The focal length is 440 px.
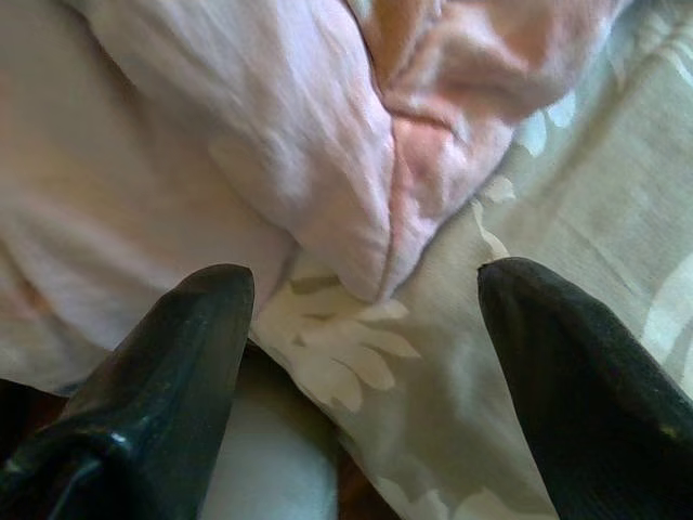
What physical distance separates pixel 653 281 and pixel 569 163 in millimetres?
45

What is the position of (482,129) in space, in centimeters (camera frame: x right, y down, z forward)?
(3.6, -3.3, 11.1)

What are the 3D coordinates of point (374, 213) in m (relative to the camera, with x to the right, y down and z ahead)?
(0.007, -0.011, 0.107)

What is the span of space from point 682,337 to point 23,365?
20.4cm

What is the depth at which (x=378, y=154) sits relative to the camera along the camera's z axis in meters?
0.099

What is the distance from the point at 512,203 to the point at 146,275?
111 millimetres

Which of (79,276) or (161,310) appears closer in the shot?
(161,310)

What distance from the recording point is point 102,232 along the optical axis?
10.9 cm

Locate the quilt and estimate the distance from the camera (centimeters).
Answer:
(326, 163), 9.3 centimeters

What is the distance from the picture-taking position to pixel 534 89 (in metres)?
0.106

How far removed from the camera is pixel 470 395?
136mm

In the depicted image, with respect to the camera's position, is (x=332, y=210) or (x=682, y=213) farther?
(x=682, y=213)

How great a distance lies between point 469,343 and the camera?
0.438 ft

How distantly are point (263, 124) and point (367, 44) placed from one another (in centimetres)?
2.9

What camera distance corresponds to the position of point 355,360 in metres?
0.145

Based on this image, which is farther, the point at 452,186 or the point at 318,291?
the point at 318,291

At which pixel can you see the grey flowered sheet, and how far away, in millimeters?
(460, 336), 134 millimeters

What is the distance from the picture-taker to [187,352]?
0.063 meters

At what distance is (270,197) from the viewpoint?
9.6 centimetres
